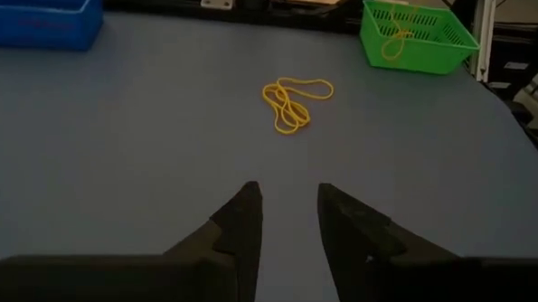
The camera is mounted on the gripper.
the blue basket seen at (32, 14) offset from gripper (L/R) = left: 0.28 meters
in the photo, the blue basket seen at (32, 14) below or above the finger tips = above
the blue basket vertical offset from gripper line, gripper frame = up: 0.09 meters
